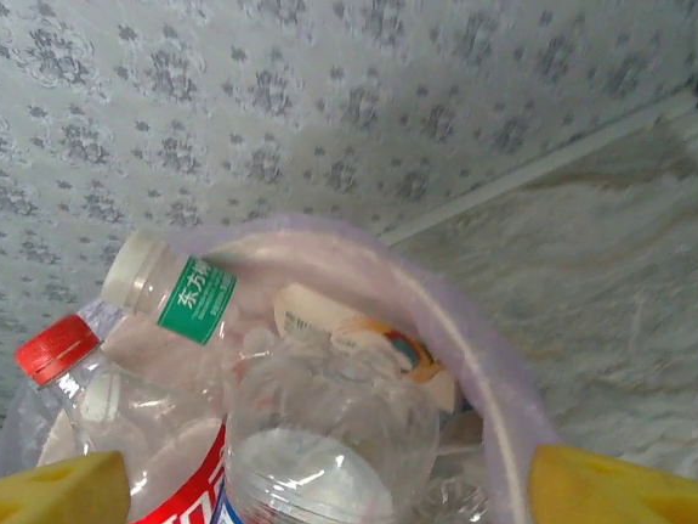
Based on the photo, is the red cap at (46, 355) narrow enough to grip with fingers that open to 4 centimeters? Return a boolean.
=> true
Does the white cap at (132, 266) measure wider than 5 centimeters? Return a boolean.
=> false
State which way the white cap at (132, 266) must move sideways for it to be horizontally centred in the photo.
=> right
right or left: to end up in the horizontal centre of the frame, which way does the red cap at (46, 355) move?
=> right
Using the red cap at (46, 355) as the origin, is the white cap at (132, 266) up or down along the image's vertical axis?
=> up
